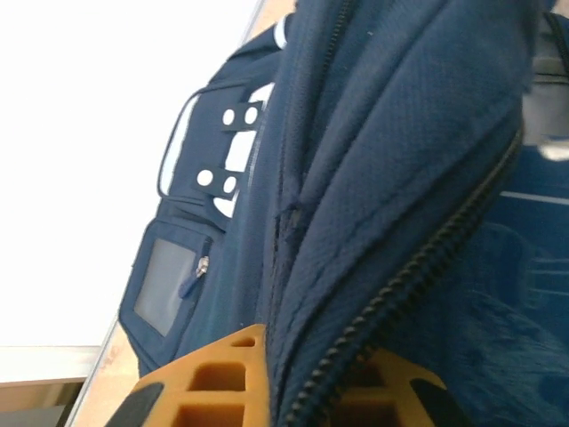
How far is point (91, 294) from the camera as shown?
0.568 meters

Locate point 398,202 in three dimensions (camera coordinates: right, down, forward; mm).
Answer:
(21, -2, 63)

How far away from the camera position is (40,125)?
0.440 metres

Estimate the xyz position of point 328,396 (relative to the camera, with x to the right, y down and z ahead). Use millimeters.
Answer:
(8, 31, 57)

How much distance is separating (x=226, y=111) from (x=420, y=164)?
266mm

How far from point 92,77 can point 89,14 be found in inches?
2.94

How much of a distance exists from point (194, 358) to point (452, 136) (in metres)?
0.069

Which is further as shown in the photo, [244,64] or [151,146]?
[151,146]

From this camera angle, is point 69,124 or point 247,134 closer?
point 247,134

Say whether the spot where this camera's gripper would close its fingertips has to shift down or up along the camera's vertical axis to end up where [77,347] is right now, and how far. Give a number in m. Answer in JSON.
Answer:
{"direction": "down", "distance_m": 0.200}

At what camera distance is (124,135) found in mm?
509

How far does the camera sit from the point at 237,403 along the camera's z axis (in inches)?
2.32

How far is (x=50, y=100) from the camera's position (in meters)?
0.436

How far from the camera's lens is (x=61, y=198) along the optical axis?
48.7cm

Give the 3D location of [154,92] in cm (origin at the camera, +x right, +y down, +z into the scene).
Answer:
(-18.8, -17.6, 51.2)

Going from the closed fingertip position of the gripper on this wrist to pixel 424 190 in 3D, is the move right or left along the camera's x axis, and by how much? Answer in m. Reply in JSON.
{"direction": "right", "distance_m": 0.026}

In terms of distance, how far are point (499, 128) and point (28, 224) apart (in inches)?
22.20

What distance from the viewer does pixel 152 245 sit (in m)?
0.346

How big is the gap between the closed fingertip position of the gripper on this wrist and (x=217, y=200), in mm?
203

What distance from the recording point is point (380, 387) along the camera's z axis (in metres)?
0.061

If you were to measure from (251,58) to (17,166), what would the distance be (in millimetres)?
347

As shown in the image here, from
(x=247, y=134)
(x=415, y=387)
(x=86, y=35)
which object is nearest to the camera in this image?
(x=415, y=387)

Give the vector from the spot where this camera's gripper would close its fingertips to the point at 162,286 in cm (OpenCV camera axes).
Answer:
(-11.0, 3.5, 22.4)

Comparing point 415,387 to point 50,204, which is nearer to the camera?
point 415,387

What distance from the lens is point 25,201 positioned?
1.511ft

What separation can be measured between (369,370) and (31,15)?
51.7cm

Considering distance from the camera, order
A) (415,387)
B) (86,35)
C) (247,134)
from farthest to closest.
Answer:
(86,35)
(247,134)
(415,387)
